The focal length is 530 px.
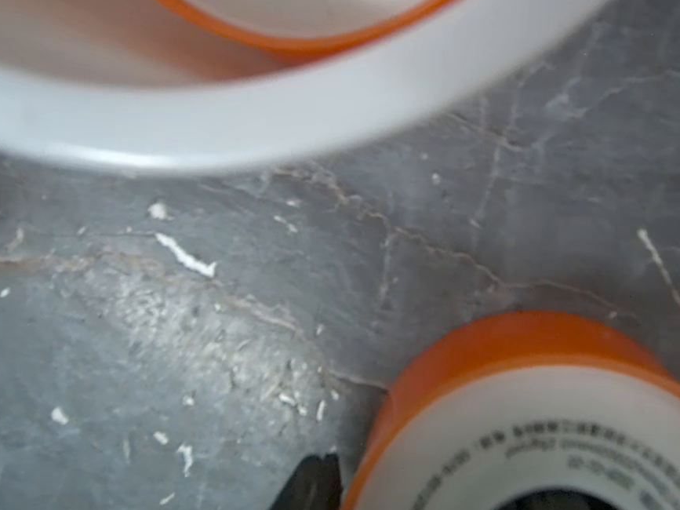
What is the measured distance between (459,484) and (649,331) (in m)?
0.050

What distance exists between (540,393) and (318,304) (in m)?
0.050

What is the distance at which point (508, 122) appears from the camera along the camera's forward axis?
9.6 centimetres

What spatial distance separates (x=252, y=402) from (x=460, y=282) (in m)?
0.048

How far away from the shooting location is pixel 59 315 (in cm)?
12.1

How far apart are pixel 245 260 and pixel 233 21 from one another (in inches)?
1.86

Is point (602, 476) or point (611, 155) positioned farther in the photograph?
point (611, 155)

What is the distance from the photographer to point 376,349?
0.108m

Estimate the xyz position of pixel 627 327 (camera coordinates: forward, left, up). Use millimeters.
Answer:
(97, -56, -13)

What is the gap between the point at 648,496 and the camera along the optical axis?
0.234ft

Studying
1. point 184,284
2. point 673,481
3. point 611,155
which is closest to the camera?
point 673,481

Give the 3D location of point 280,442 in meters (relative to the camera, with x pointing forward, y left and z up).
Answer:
(0.115, 0.011, -0.034)

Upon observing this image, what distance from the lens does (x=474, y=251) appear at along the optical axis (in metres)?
0.101

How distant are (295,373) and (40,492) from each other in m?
0.059

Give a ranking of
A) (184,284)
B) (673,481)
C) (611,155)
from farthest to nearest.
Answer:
(184,284), (611,155), (673,481)

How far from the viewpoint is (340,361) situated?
0.110m

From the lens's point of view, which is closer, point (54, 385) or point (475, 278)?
point (475, 278)

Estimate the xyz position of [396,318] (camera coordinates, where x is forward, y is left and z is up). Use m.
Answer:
(0.106, -0.012, -0.011)

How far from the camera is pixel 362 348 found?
0.357 ft

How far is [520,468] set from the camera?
7.4cm

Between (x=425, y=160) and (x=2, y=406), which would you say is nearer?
(x=425, y=160)

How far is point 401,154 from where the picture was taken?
101 mm
